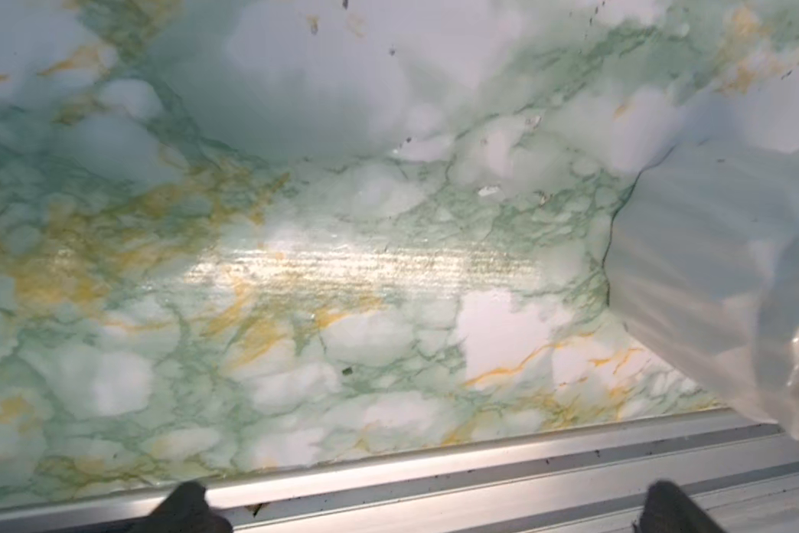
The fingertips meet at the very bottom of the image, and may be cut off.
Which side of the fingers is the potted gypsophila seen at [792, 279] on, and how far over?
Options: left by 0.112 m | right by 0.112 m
right by 0.112 m
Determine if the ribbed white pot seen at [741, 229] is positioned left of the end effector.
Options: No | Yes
No
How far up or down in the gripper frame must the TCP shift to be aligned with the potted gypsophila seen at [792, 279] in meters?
Up by 0.004 m.
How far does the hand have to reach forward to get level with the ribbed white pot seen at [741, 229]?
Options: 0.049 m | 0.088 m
0.088 m
